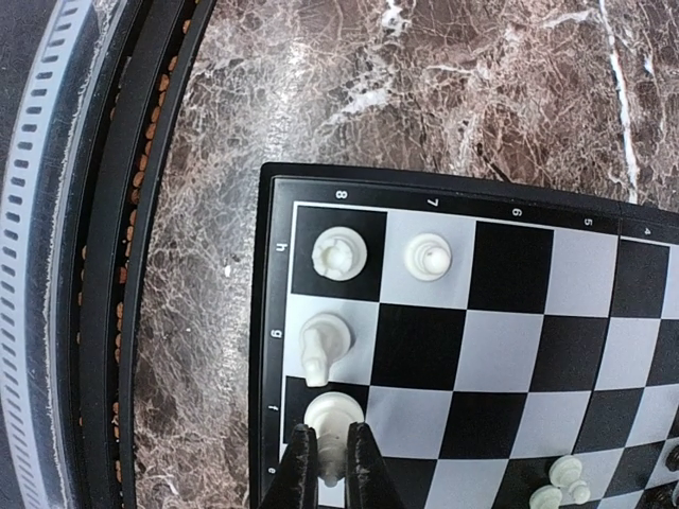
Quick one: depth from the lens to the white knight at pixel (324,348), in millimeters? 105 millimeters or so.
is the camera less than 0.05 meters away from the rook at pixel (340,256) no
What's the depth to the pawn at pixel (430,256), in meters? About 0.120 meters from the camera.
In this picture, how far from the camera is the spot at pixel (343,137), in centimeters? Close to 13.9 centimeters.
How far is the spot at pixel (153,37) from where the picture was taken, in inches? The spot at pixel (153,37) sits about 5.7 inches away.
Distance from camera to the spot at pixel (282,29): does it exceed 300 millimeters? no
